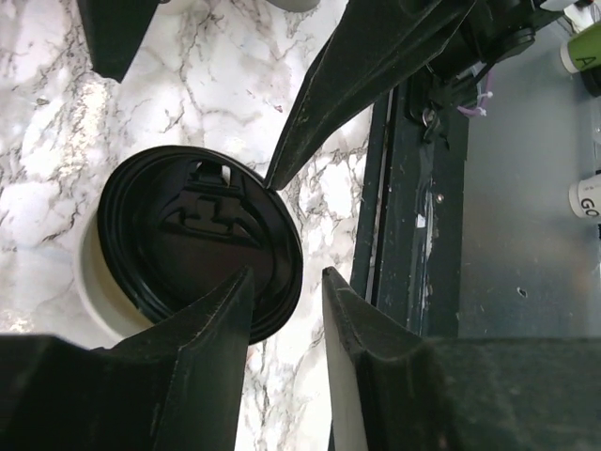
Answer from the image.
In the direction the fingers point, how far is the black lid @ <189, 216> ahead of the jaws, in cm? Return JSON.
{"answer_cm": 2.4}
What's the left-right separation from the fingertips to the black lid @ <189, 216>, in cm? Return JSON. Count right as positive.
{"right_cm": -4.2}
